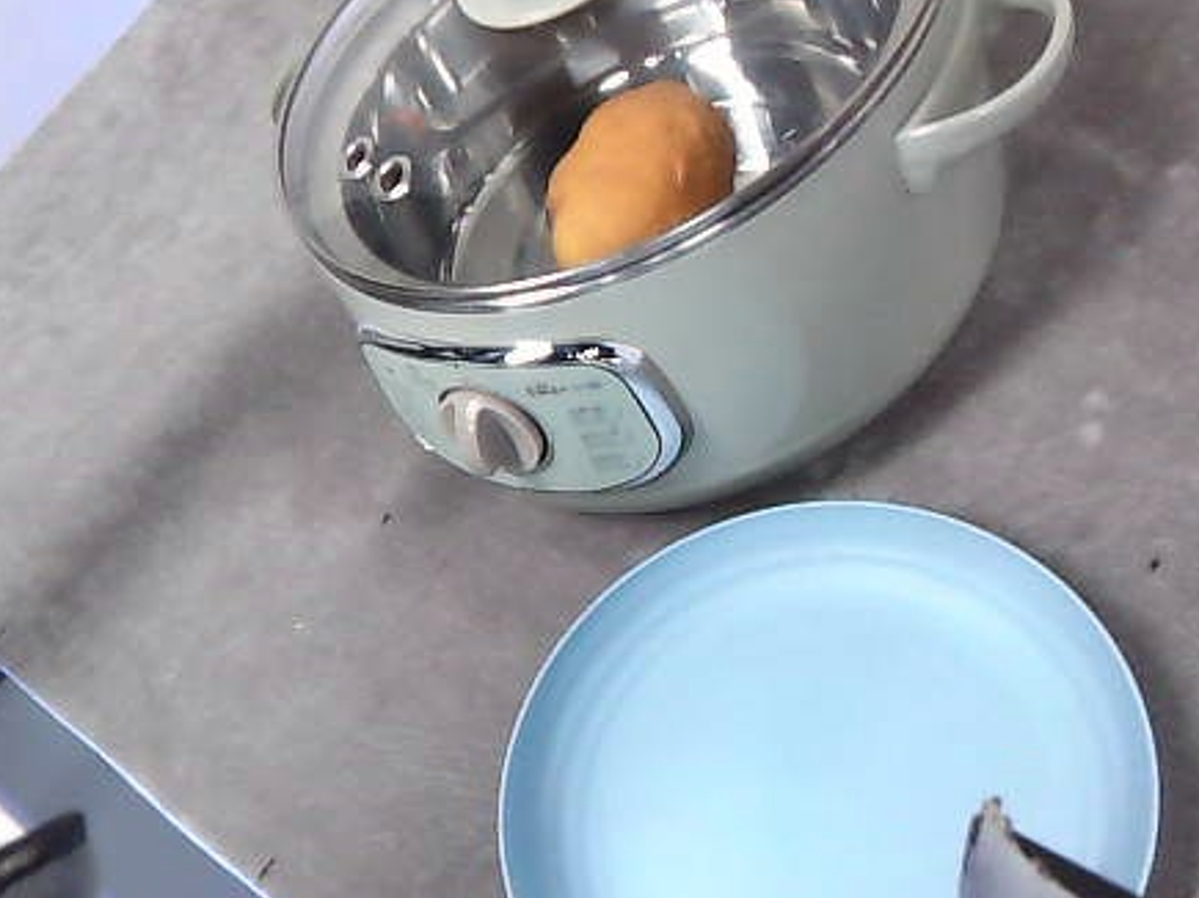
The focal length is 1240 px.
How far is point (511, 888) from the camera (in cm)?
40.6
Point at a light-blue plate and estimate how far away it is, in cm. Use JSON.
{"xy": [767, 734], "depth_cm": 41.7}
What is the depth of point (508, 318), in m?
0.383
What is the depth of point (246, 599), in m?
0.551
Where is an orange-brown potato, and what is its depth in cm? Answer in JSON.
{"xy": [651, 158], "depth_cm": 42.9}
